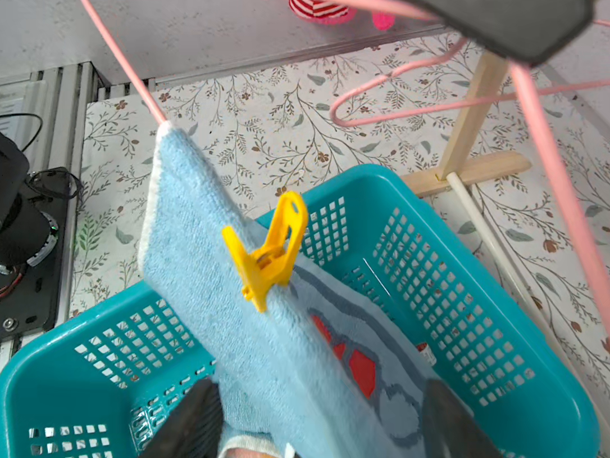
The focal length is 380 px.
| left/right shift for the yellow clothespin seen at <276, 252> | 16 mm to the left |
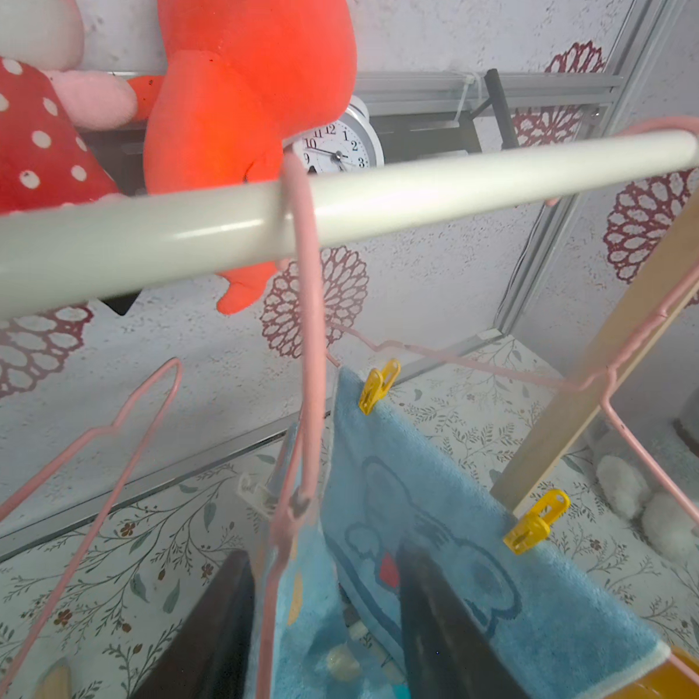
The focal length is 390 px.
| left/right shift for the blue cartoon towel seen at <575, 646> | 141 mm to the right |
